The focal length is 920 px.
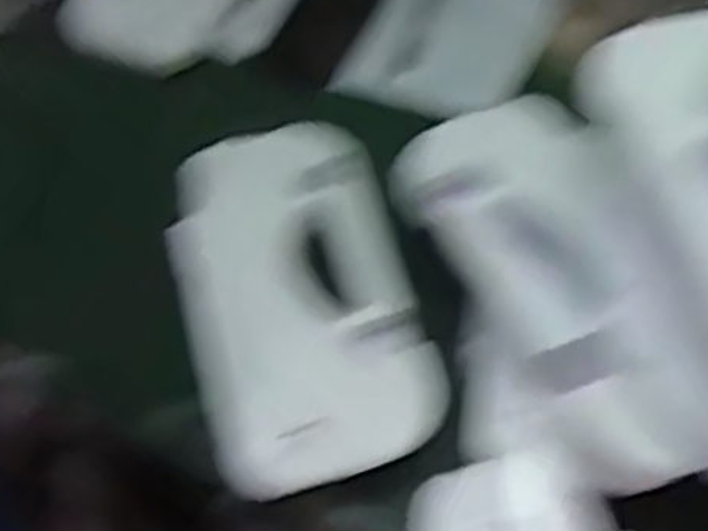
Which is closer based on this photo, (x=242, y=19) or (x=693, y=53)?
(x=693, y=53)

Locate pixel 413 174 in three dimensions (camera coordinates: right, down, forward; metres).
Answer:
(0.039, -0.059, 0.599)

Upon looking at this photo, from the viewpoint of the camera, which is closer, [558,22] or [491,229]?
[491,229]

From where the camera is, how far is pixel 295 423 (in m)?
0.530

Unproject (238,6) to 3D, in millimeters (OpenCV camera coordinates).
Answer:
(-105, -236, 848)

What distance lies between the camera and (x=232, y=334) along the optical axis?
56.6cm

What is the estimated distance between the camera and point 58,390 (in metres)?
1.040

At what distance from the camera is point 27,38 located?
776 millimetres

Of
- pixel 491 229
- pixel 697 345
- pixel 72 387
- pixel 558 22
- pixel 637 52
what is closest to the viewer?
pixel 697 345

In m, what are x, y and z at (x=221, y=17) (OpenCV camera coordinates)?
(-0.120, -0.224, 0.840)

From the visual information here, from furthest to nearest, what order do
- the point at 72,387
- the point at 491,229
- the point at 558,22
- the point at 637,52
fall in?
the point at 72,387, the point at 558,22, the point at 491,229, the point at 637,52

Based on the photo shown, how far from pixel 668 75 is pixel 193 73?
46.2cm

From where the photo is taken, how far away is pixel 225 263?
604 millimetres

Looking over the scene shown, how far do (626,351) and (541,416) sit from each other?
5.8 cm

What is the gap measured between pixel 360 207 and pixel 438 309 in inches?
3.99

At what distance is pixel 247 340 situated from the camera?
1.850 feet

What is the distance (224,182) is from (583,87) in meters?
0.264

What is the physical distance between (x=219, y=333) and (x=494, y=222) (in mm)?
182

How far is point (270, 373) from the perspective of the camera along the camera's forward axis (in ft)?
1.809

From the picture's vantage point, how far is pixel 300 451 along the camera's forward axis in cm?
51.9

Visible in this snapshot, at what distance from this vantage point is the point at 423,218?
0.589m

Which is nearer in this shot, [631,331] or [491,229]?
[631,331]

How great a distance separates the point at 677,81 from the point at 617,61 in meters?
0.039
